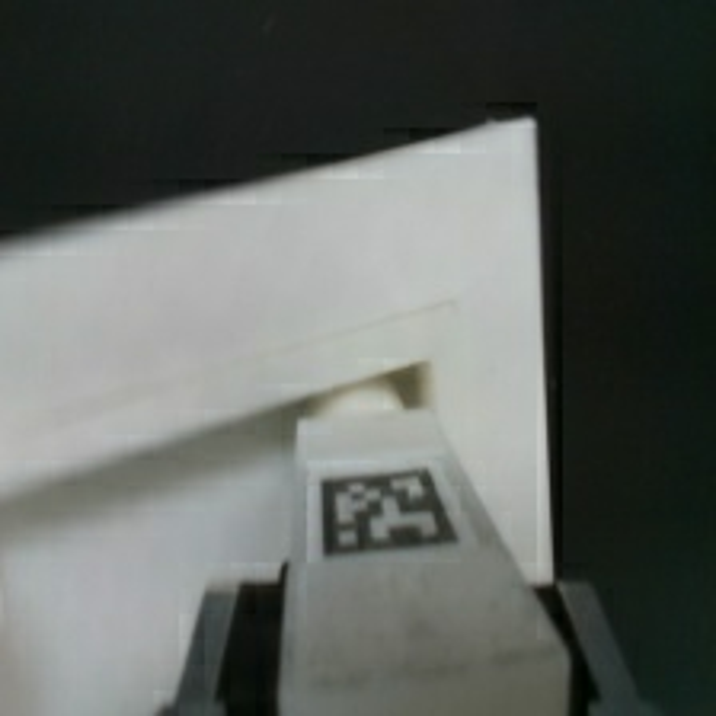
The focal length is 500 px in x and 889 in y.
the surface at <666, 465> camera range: 0.160 m
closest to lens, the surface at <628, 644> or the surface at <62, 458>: the surface at <62, 458>
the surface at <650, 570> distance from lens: 0.164 m
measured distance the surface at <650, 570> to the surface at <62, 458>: 0.169 m
